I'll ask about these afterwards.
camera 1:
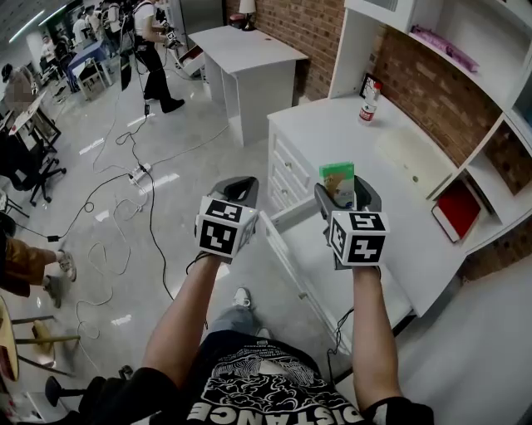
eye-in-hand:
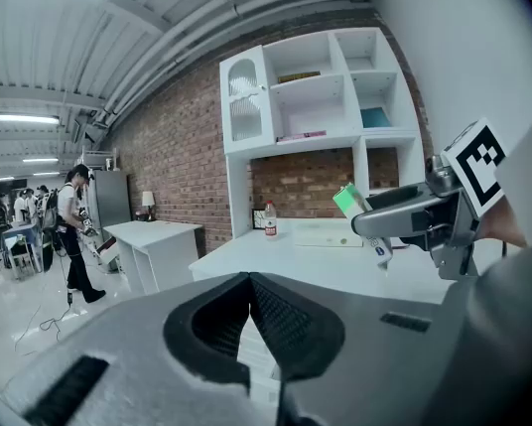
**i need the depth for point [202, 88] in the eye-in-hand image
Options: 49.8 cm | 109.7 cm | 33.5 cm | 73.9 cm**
109.7 cm

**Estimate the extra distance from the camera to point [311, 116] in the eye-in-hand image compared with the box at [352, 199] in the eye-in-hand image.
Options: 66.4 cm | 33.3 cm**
66.4 cm

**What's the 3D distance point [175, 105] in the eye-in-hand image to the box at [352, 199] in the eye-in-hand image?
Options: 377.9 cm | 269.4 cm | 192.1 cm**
192.1 cm

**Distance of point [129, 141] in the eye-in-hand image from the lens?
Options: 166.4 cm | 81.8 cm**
166.4 cm

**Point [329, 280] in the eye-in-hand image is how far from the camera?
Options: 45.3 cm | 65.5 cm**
45.3 cm

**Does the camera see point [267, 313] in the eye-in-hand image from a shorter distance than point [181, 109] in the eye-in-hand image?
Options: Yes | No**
Yes

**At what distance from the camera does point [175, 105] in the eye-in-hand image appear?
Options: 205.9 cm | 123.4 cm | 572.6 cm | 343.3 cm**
123.4 cm

